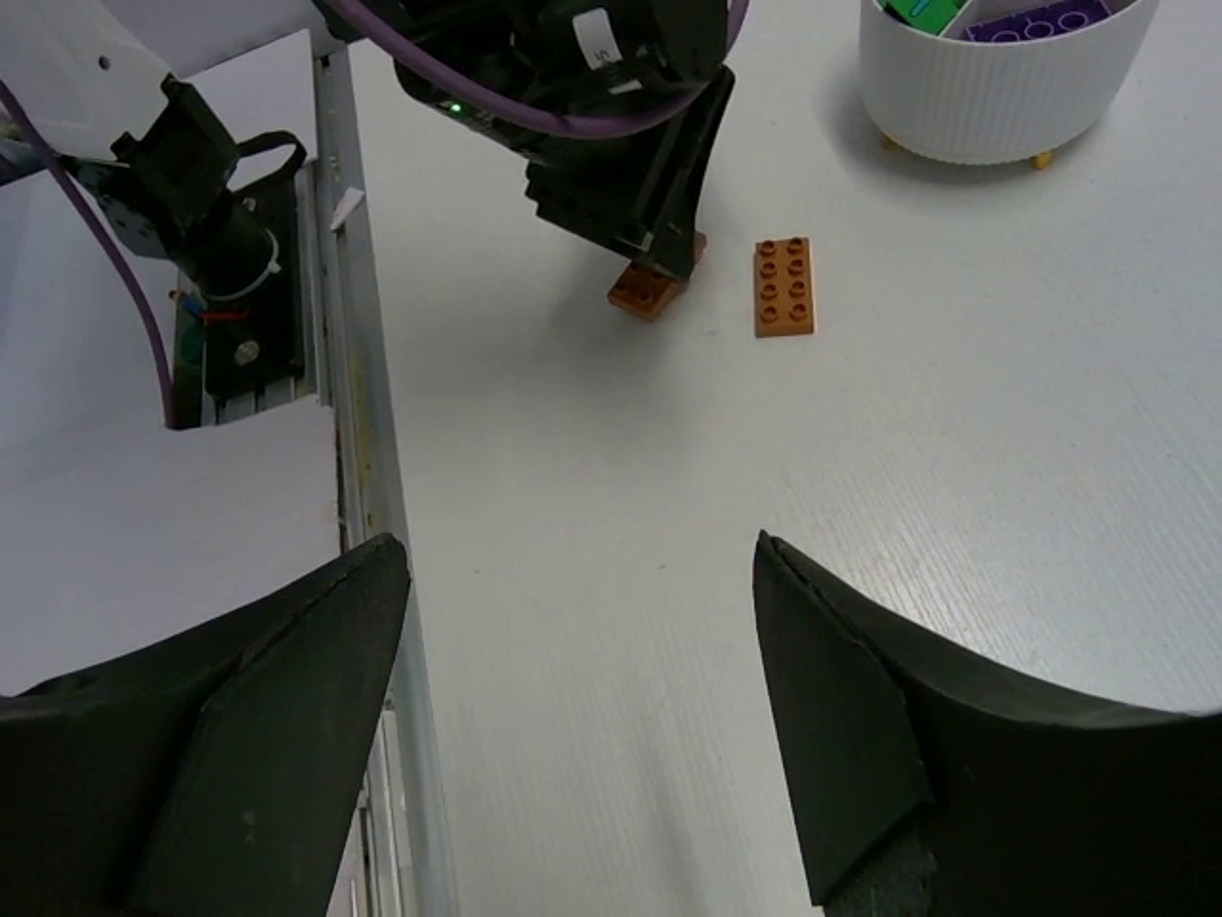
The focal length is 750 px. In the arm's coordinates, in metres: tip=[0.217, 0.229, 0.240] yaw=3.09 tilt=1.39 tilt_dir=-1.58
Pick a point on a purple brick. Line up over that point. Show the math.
Purple brick: pixel (1024, 29)
Going straight down, the gripper lands at: (702, 738)
Gap right in the image: about 0.194 m
Gap up in the image: about 0.324 m
Image right, in the arm's axes = (cos(yaw), sin(yaw)) = (cos(3.09), sin(3.09)) = (-0.999, 0.052)
Image up, in the arm's axes = (-sin(yaw), cos(yaw)) = (-0.052, -0.999)
Move = gap right * image right + gap up * image up = 0.194 * (-0.999, 0.052) + 0.324 * (-0.052, -0.999) = (-0.211, -0.314) m
Target = tip + move = (0.217, 0.229) + (-0.211, -0.314) = (0.006, -0.085) m
Length of the move = sqrt((-0.211)^2 + (-0.314)^2) = 0.378 m
Lined up already (within 0.02 m)? 0.378 >= 0.02, so no
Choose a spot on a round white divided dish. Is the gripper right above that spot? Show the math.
Round white divided dish: pixel (957, 100)
Going straight down, the gripper lands at: (702, 738)
Gap right in the image: about 0.160 m
Gap up in the image: about 0.306 m
Image right, in the arm's axes = (cos(yaw), sin(yaw)) = (cos(3.09), sin(3.09)) = (-0.999, 0.052)
Image up, in the arm's axes = (-sin(yaw), cos(yaw)) = (-0.052, -0.999)
Move = gap right * image right + gap up * image up = 0.160 * (-0.999, 0.052) + 0.306 * (-0.052, -0.999) = (-0.176, -0.297) m
Target = tip + move = (0.217, 0.229) + (-0.176, -0.297) = (0.041, -0.068) m
Length of the move = sqrt((-0.176)^2 + (-0.297)^2) = 0.345 m
Lined up (within 0.02 m)? 0.345 >= 0.02, so no
